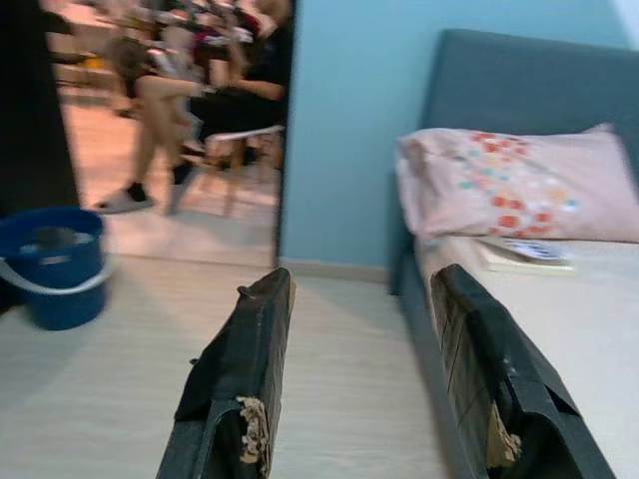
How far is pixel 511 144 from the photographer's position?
1.106 m

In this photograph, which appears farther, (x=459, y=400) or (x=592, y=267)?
(x=592, y=267)

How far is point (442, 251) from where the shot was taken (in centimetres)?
103.4

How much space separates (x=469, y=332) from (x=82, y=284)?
1273 mm

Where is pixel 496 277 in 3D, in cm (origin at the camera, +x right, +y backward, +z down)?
(38.1, -87.8, 9.6)

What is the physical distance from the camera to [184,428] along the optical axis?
0.060 metres

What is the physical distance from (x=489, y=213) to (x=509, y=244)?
9.8 centimetres

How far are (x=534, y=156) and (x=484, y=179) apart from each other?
17.4 cm

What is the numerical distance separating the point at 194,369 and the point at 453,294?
0.055 m

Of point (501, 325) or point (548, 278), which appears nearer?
point (501, 325)

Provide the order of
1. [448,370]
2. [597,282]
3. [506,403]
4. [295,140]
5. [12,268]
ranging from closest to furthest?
[506,403]
[448,370]
[597,282]
[12,268]
[295,140]

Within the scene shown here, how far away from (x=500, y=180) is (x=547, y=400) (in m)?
1.079

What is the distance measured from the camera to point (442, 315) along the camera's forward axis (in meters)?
0.093

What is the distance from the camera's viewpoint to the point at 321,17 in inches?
43.54

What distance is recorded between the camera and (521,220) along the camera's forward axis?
3.364 feet

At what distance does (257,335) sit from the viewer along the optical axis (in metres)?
0.074

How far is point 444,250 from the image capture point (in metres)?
1.031

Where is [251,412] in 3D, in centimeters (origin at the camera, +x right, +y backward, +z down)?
(-1.2, -6.6, 2.9)

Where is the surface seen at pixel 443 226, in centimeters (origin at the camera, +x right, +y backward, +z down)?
(31.5, -103.9, -2.1)

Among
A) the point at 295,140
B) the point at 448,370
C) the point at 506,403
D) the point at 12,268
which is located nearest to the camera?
the point at 506,403

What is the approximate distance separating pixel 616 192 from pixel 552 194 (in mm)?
178

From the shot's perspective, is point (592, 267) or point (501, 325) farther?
point (592, 267)

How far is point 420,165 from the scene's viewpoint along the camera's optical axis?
3.848ft
